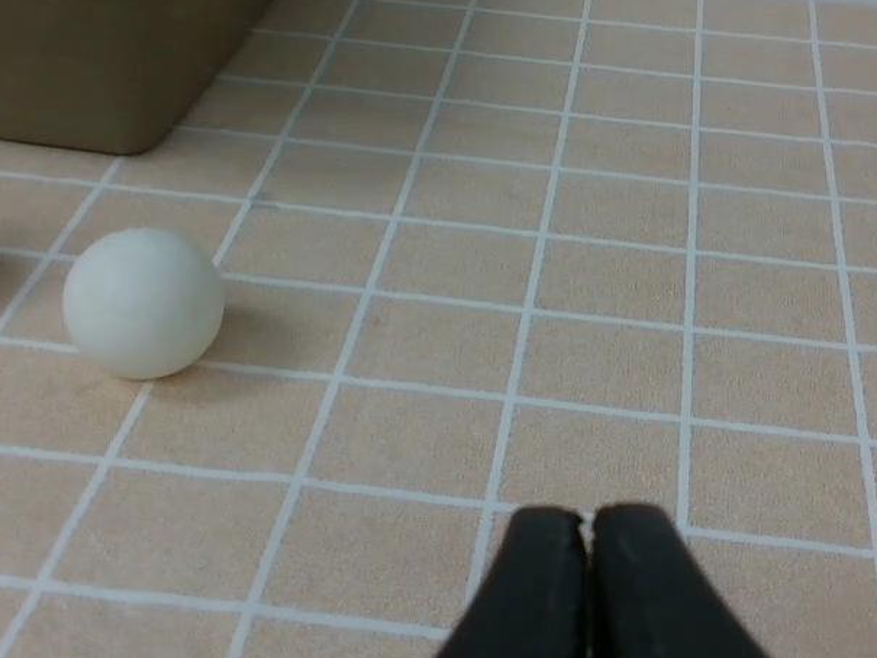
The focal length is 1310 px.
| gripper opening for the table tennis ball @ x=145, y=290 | 3.9 centimetres. |
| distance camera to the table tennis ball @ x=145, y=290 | 33.0 centimetres. |
